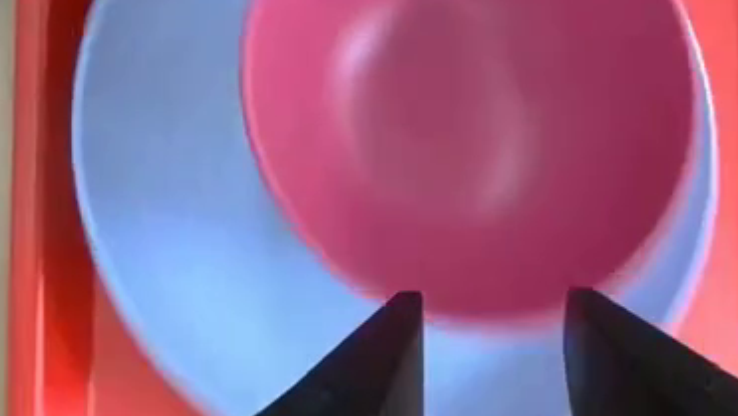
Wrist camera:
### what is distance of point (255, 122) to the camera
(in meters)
0.171 m.

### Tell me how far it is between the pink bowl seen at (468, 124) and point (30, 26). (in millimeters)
156 mm.

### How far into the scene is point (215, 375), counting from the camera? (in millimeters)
220 mm.

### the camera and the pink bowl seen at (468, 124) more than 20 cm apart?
Yep.

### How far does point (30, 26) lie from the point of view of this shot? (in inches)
8.8 in.

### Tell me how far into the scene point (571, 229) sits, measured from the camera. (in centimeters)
22.0 cm.

